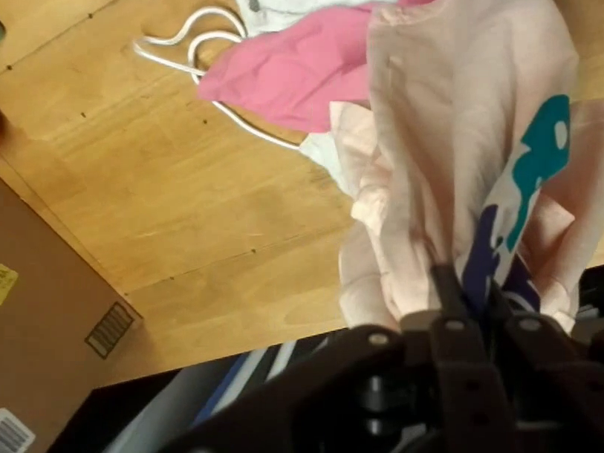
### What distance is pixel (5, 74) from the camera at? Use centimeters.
63.3 cm

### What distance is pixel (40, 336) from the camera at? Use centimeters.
68.1 cm

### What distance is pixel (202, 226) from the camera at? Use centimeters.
68.1 cm

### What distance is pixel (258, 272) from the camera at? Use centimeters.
69.8 cm

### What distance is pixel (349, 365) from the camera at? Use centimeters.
10.9 cm

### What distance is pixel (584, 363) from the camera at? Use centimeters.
10.0 cm

